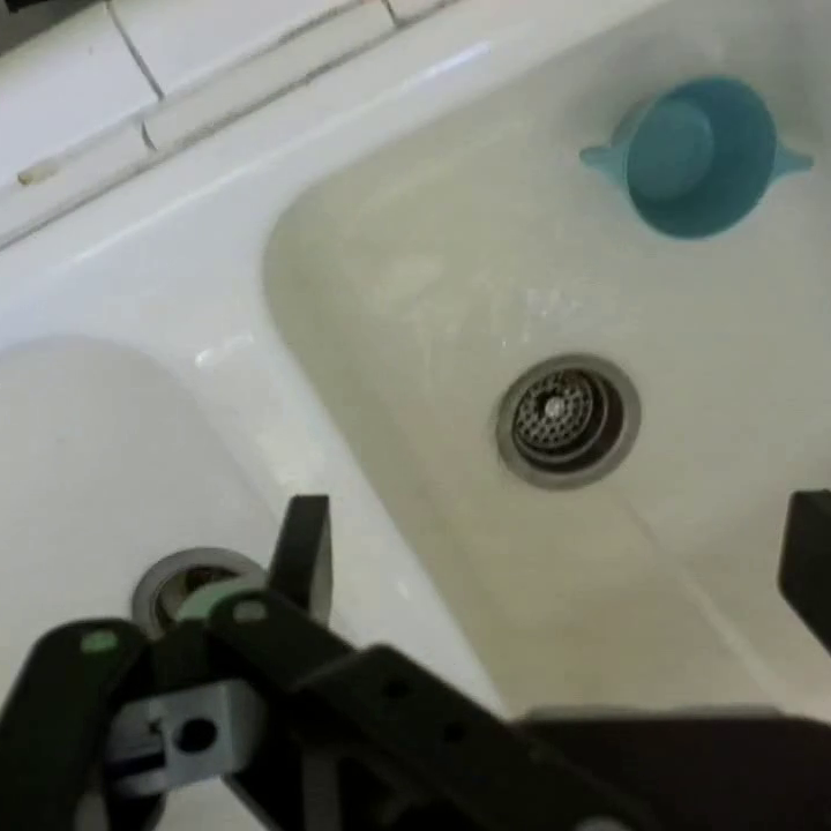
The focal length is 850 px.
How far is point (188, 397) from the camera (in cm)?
40.5
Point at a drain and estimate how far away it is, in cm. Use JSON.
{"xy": [568, 421], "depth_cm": 63.0}
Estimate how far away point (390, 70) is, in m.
0.336
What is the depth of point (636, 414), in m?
0.632
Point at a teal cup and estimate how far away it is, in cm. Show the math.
Position in the image: (693, 161)
Opposite edges: (651, 103), (742, 217)
Size in the image = √((742 - 651)² + (217 - 103)²) = 146 px
Real size ≈ 9.1 cm
Distance from the camera = focal length · real size / size in the image = 850 · 9.1 / 146 = 53.0 cm
